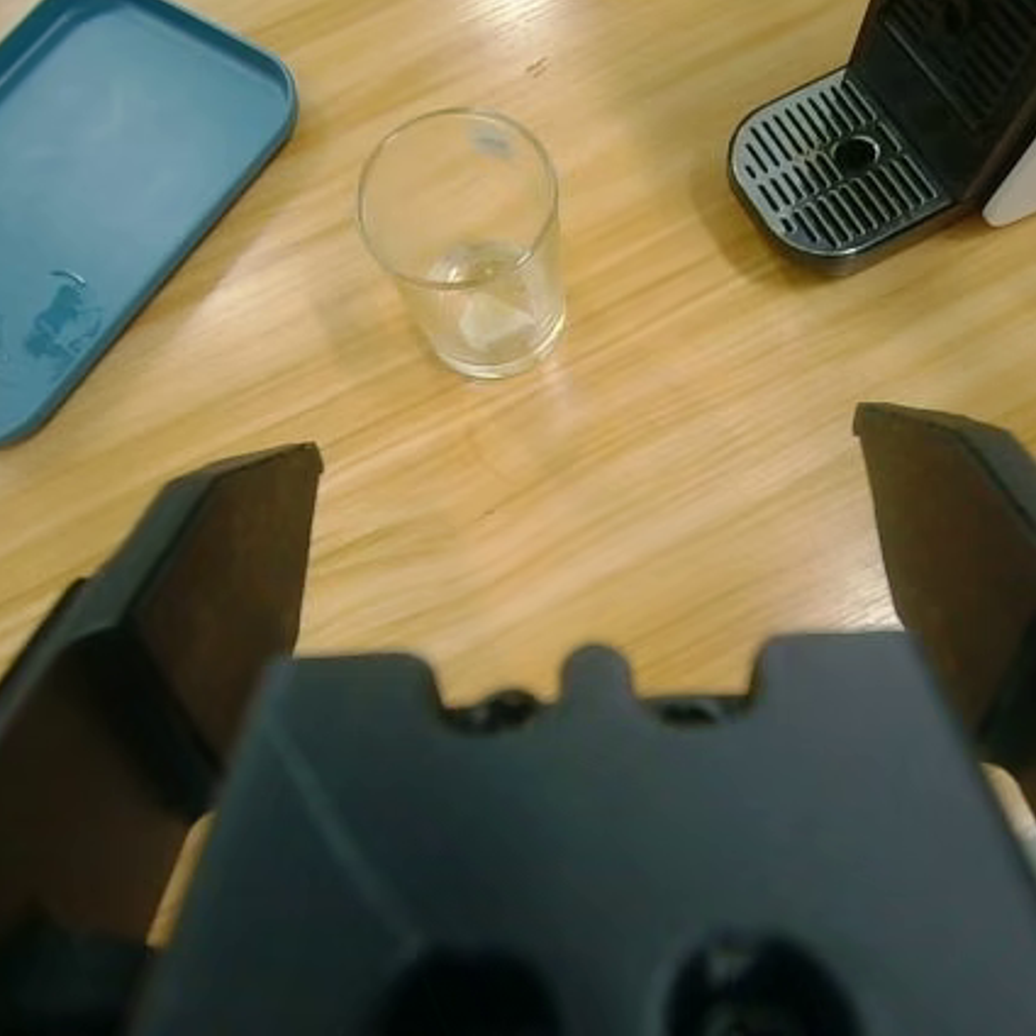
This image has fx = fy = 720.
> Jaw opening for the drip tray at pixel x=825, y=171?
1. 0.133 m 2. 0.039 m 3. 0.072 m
3
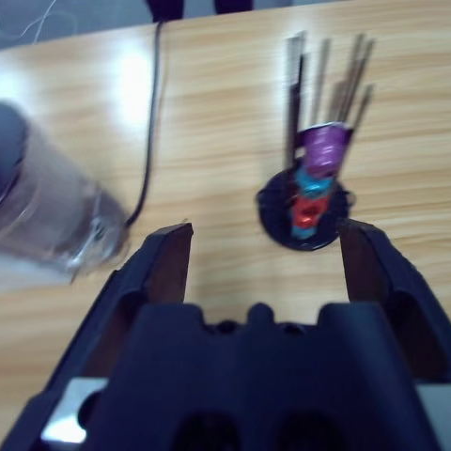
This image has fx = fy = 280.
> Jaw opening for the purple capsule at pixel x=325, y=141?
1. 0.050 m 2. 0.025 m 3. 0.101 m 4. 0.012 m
2
